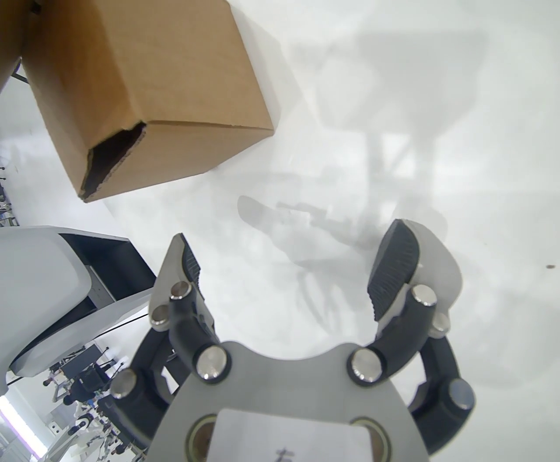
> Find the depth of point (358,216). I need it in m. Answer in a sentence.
In this image, the depth of point (358,216) is roughly 0.124 metres.
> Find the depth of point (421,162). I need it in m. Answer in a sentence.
In this image, the depth of point (421,162) is roughly 0.102 metres.
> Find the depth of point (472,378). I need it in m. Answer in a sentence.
In this image, the depth of point (472,378) is roughly 0.127 metres.
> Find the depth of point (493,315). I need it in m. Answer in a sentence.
In this image, the depth of point (493,315) is roughly 0.110 metres.
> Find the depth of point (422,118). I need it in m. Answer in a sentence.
In this image, the depth of point (422,118) is roughly 0.095 metres.
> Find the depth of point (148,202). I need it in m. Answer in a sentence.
In this image, the depth of point (148,202) is roughly 0.218 metres.
